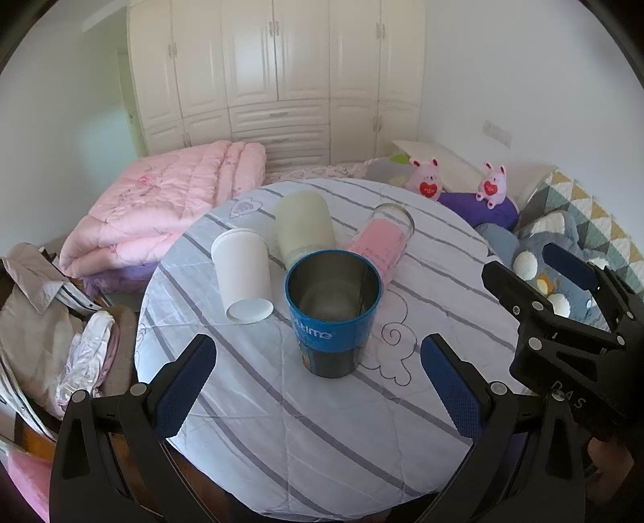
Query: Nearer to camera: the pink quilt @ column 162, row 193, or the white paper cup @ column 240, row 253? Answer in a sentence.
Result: Of the pink quilt and the white paper cup @ column 240, row 253, the camera is closer to the white paper cup.
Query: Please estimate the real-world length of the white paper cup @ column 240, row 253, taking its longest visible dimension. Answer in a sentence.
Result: In the real world, the longest dimension of the white paper cup @ column 240, row 253 is about 0.108 meters.
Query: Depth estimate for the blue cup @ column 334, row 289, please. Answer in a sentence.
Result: Relative to the camera, the blue cup @ column 334, row 289 sits at a depth of 0.211 meters.
